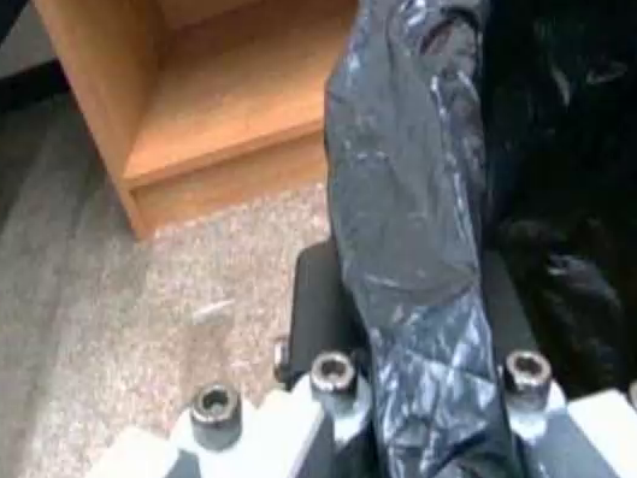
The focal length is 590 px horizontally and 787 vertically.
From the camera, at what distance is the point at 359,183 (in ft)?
0.350

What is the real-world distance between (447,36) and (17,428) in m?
0.603

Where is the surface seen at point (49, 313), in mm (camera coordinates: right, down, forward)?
(-310, 65, 687)

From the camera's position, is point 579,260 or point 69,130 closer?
point 579,260

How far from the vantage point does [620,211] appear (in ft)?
0.665

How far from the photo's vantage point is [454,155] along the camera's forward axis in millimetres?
102

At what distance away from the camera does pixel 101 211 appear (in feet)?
2.571

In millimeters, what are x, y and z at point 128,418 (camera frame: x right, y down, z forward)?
(-181, 128, 565)

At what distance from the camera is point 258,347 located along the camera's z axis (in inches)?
22.69

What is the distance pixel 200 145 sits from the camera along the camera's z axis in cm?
68.4

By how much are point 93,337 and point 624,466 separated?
25.23 inches

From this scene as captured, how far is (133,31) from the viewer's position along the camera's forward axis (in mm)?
759

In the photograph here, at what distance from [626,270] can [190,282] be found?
0.516 meters

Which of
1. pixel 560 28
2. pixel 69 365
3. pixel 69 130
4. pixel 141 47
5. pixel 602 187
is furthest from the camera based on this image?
pixel 69 130

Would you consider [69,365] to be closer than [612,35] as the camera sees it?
No

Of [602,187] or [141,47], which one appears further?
[141,47]

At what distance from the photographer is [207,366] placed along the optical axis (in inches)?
22.77

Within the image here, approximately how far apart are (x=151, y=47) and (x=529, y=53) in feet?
2.353

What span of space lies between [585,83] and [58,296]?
654mm

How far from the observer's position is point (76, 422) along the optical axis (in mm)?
578

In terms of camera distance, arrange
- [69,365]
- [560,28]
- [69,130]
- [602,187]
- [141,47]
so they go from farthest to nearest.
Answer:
[69,130] > [141,47] > [69,365] > [602,187] > [560,28]

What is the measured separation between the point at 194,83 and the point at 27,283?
11.00 inches

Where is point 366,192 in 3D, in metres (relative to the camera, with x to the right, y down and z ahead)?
(0.009, -0.006, 0.105)
